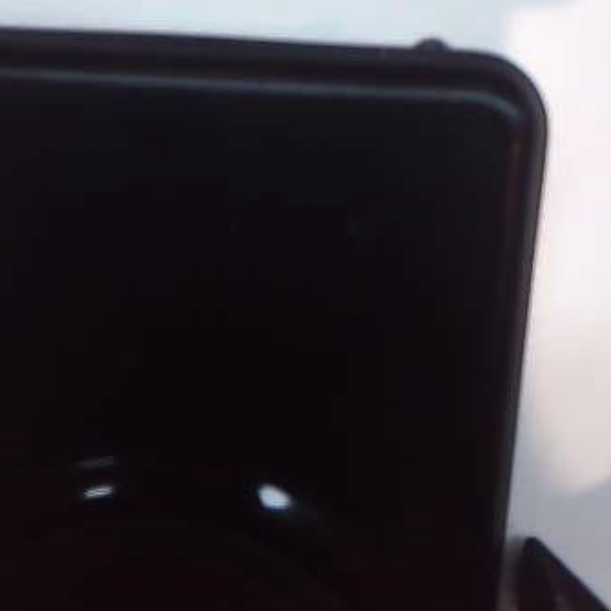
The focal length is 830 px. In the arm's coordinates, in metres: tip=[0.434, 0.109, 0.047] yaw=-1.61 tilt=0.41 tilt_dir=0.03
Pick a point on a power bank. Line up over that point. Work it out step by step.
Power bank: pixel (177, 347)
Spot straight below the gripper: (192, 555)
Gap right in the image ≈ 0.000 m
Gap up in the image ≈ 0.027 m
Image right, in the arm's axes = (cos(yaw), sin(yaw)) = (cos(-1.61), sin(-1.61)) = (-0.039, -0.999)
Image up, in the arm's axes = (-sin(yaw), cos(yaw)) = (0.999, -0.039)
Move = gap right × image right + gap up × image up = 0.000 × (-0.039, -0.999) + 0.027 × (0.999, -0.039) = (0.027, -0.001) m
Target = tip + move = (0.434, 0.109) + (0.027, -0.001) = (0.461, 0.108) m
Length of the move = √(0.027² + (-0.001)²) = 0.027 m
Lined up before the move (within 0.02 m)? 0.027 ≥ 0.02, so no
